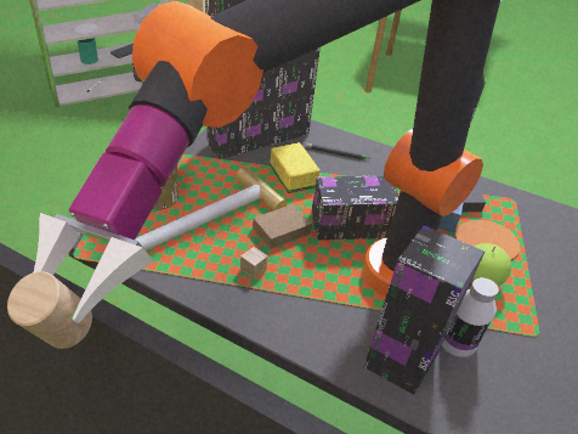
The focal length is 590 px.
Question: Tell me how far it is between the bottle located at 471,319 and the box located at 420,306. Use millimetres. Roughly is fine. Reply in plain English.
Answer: The distance from the bottle located at 471,319 to the box located at 420,306 is 128 mm.

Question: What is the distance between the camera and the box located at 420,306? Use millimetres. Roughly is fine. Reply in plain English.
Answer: The z-distance from the camera to the box located at 420,306 is 672 mm.

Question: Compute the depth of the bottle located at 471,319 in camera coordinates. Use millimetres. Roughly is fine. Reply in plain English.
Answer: From the viewpoint of this photo, the bottle located at 471,319 is 766 mm away.

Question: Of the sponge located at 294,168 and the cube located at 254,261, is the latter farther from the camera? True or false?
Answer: false

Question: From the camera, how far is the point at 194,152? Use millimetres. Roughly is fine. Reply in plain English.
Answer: The camera sees the point at 194,152 at a depth of 1120 mm.

